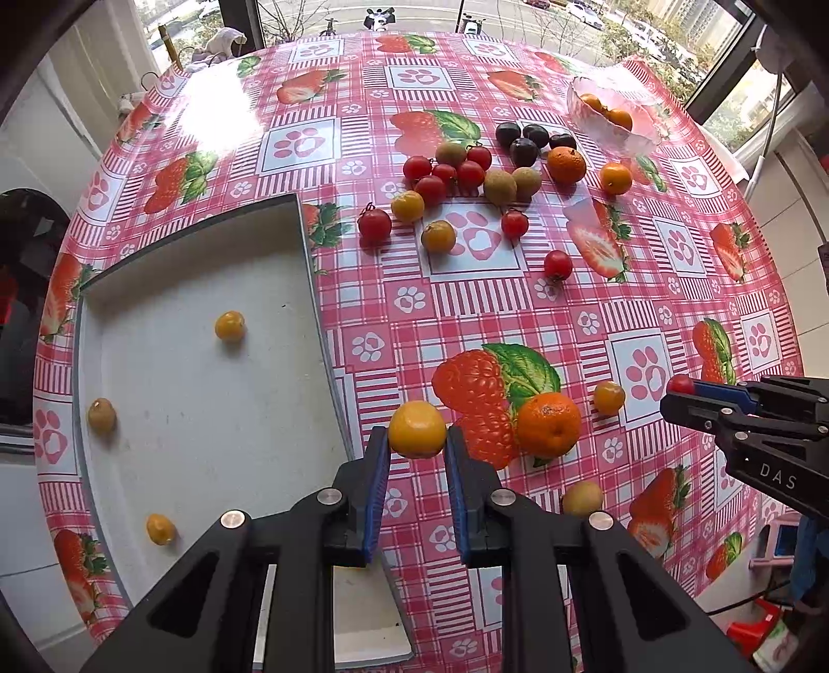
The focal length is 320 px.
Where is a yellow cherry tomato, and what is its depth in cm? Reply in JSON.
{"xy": [416, 428], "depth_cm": 11.1}
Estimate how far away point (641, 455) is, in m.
0.19
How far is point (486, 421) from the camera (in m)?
0.19
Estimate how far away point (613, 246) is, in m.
0.23
